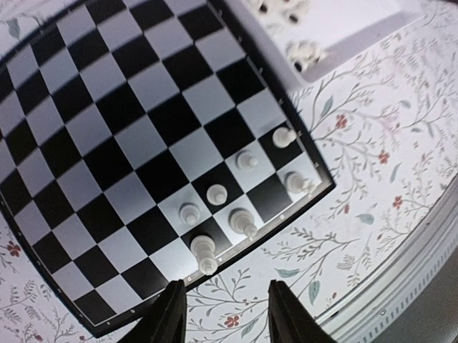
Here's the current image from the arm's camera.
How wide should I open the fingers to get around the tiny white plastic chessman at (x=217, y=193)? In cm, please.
1.5 cm
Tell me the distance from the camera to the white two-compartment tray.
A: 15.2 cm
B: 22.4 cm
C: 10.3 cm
B
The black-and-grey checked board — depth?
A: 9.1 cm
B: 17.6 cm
B
